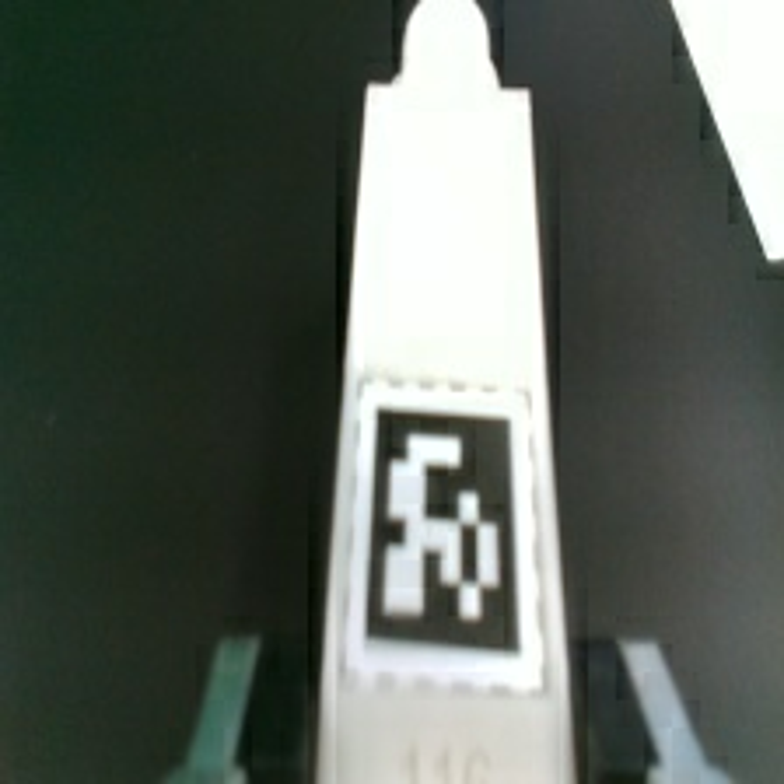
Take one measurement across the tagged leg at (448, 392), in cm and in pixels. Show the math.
True size ≈ 3.0 cm
Edges: (344, 392), (547, 392)
Size in pixels = 547 − 344 = 203 px
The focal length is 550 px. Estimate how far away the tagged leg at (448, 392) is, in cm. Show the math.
Depth = focal length × true size / size in pixels = 550 × 3.0 / 203 = 8.1 cm
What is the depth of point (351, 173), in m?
0.140
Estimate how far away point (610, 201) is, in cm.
13.5
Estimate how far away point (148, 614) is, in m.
0.104
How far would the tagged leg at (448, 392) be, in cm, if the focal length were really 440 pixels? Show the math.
Depth = focal length × true size / size in pixels = 440 × 3.0 / 203 = 6.5 cm
